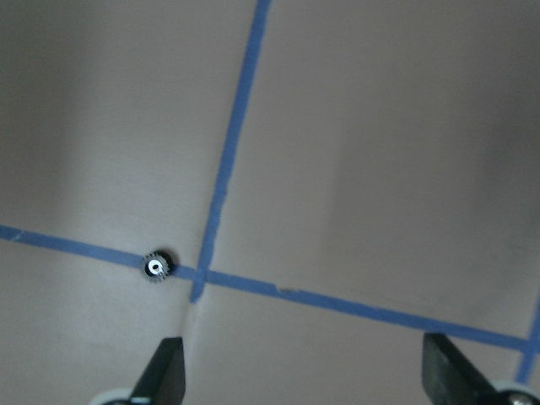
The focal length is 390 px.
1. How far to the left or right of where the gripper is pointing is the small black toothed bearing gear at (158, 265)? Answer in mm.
left: 95
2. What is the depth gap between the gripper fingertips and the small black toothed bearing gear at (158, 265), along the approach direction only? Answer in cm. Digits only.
12.6
